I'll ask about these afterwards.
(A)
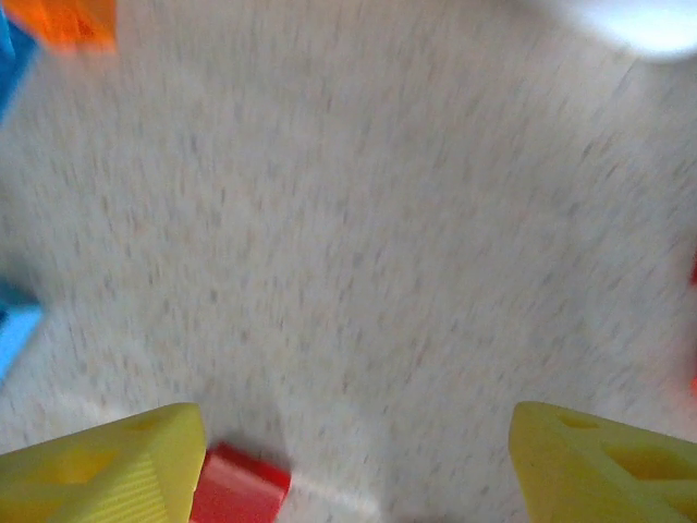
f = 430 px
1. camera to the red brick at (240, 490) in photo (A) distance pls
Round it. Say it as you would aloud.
Nineteen centimetres.
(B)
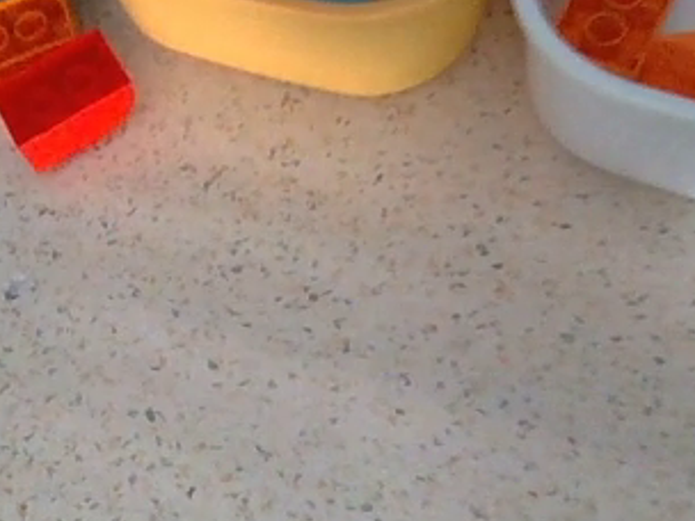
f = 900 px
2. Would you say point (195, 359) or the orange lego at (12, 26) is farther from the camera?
The orange lego at (12, 26).
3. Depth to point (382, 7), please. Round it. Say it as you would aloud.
Twenty-seven centimetres.
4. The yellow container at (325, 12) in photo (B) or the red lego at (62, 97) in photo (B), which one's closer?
The yellow container.
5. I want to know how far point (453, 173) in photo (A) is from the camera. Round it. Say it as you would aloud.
Twenty-one centimetres.
